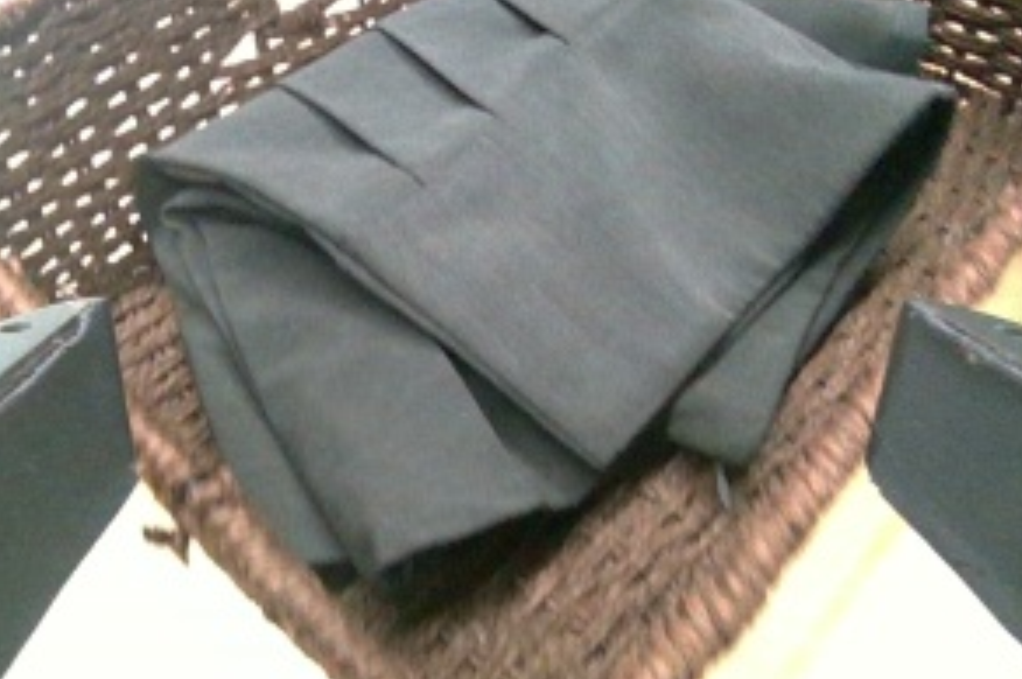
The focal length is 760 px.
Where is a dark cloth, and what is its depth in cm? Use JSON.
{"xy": [519, 236], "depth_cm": 26.9}
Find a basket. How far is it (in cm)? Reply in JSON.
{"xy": [1, 120], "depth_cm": 24.8}
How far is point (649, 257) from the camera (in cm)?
26.2
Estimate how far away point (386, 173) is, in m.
0.278
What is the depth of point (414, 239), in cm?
26.1
